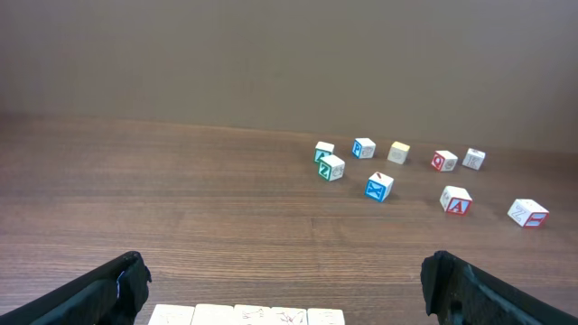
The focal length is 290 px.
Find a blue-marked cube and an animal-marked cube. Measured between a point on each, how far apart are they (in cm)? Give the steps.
Blue-marked cube: at (380, 183), depth ≈ 43.0 cm
Animal-marked cube: at (528, 213), depth ≈ 41.6 cm
Offset in the image plane ≈ 21.4 cm
Depth offset = 43.0 - 41.6 = 1.4 cm
Distance = sqrt(offset in the image plane^2 + depth offset^2) = sqrt(21.4^2 + 1.4^2) = 21.4 cm
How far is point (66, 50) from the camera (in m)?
0.52
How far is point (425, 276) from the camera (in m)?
0.10
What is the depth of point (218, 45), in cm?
53.1
